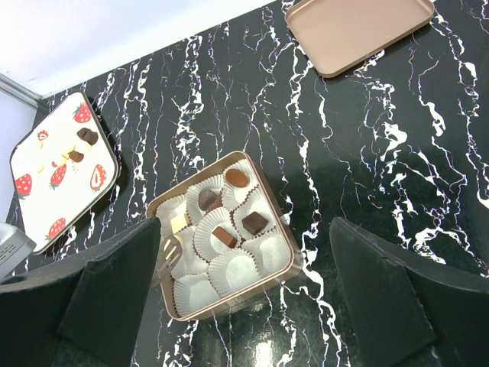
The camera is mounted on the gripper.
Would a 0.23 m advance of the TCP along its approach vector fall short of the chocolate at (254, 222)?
No
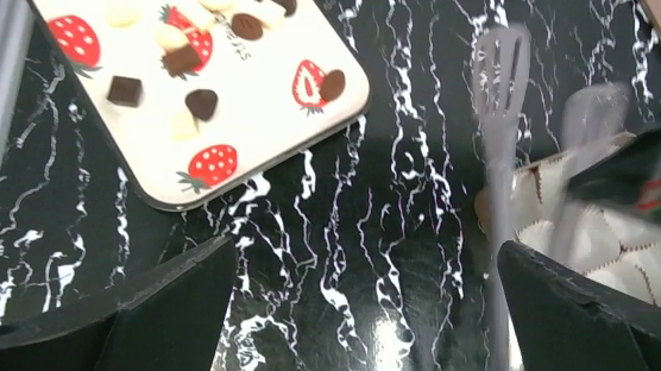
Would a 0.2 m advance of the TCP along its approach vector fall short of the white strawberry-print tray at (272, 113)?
Yes
